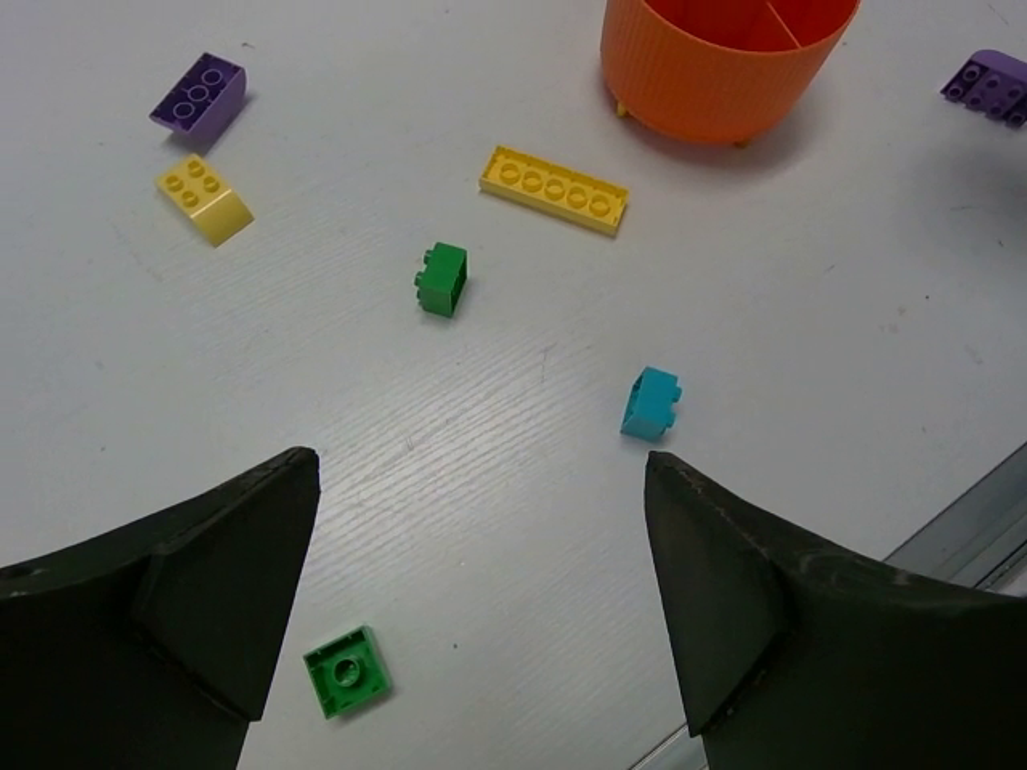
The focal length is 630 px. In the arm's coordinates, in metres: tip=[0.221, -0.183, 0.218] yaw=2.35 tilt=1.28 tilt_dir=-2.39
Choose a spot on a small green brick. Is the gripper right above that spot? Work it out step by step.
Small green brick: pixel (347, 672)
Where the gripper would land: (464, 568)
Error right in the image ≈ -0.057 m
Error up in the image ≈ -0.052 m
Image right, in the arm's axes = (cos(yaw), sin(yaw)) = (cos(2.35), sin(2.35)) = (-0.703, 0.711)
Image up, in the arm's axes = (-sin(yaw), cos(yaw)) = (-0.711, -0.703)
Move = error right × image right + error up × image up = -0.057 × (-0.703, 0.711) + (-0.052) × (-0.711, -0.703) = (0.077, -0.004) m
Target = tip + move = (0.221, -0.183) + (0.077, -0.004) = (0.298, -0.187) m
Length of the move = √(0.077² + (-0.004)²) = 0.077 m
Lined up (within 0.02 m)? 0.077 ≥ 0.02, so no
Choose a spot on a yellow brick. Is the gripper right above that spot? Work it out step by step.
Yellow brick: pixel (565, 193)
Where the gripper would land: (464, 568)
Error right in the image ≈ 0.060 m
Error up in the image ≈ 0.241 m
Image right, in the arm's axes = (cos(yaw), sin(yaw)) = (cos(2.35), sin(2.35)) = (-0.703, 0.711)
Image up, in the arm's axes = (-sin(yaw), cos(yaw)) = (-0.711, -0.703)
Move = error right × image right + error up × image up = 0.060 × (-0.703, 0.711) + 0.241 × (-0.711, -0.703) = (-0.214, -0.127) m
Target = tip + move = (0.221, -0.183) + (-0.214, -0.127) = (0.007, -0.310) m
Length of the move = √((-0.214)² + (-0.127)²) = 0.249 m
Lined up (within 0.02 m)? 0.249 ≥ 0.02, so no
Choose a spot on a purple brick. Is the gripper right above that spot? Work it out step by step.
Purple brick: pixel (204, 100)
Where the gripper would land: (464, 568)
Error right in the image ≈ -0.180 m
Error up in the image ≈ 0.293 m
Image right, in the arm's axes = (cos(yaw), sin(yaw)) = (cos(2.35), sin(2.35)) = (-0.703, 0.711)
Image up, in the arm's axes = (-sin(yaw), cos(yaw)) = (-0.711, -0.703)
Move = error right × image right + error up × image up = -0.180 × (-0.703, 0.711) + 0.293 × (-0.711, -0.703) = (-0.082, -0.334) m
Target = tip + move = (0.221, -0.183) + (-0.082, -0.334) = (0.139, -0.517) m
Length of the move = √((-0.082)² + (-0.334)²) = 0.344 m
Lined up (within 0.02 m)? 0.344 ≥ 0.02, so no
